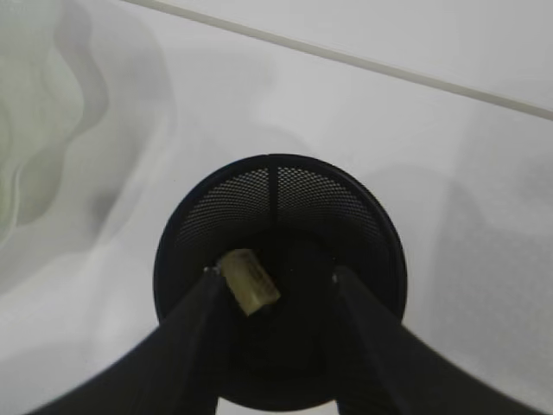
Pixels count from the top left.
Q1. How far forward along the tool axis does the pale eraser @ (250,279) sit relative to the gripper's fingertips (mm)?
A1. 82 mm.

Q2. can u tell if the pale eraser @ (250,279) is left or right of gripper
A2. Left.

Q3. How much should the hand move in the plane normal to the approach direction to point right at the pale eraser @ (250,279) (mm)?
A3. 11 mm left; 60 mm down.

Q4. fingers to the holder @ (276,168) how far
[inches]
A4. 2.0 in.

